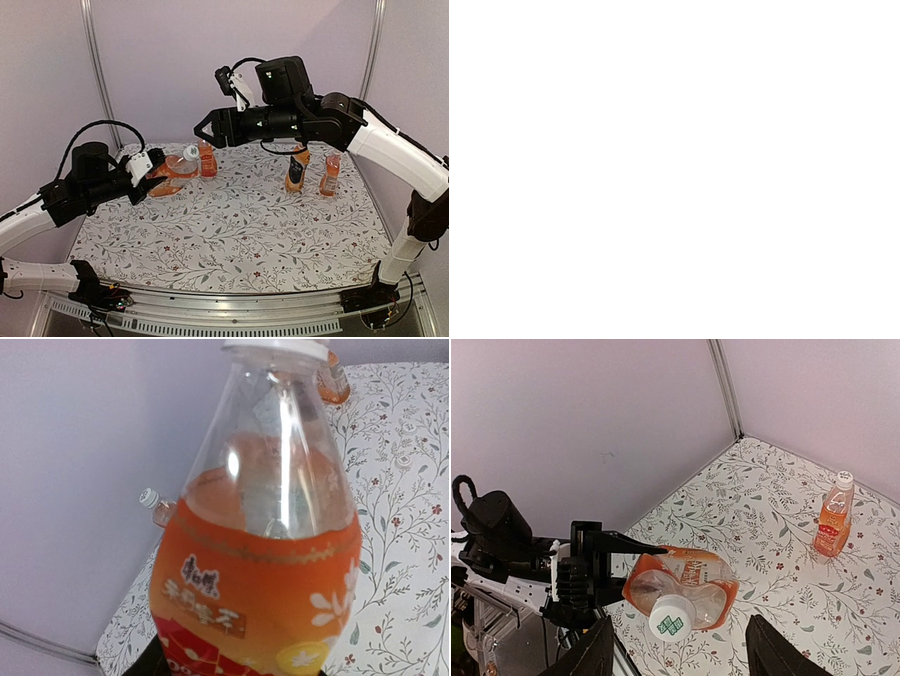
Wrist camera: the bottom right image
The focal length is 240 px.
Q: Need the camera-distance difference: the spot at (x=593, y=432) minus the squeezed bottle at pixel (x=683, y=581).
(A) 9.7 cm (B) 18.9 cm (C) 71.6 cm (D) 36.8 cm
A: D
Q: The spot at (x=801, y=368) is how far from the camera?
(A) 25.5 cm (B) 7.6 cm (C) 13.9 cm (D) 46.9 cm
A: D
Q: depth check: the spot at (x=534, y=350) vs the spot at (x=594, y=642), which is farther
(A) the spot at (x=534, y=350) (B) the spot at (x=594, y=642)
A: A
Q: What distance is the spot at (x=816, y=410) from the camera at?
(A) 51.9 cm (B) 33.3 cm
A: A
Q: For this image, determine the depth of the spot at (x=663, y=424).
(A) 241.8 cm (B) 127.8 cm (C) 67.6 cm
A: C
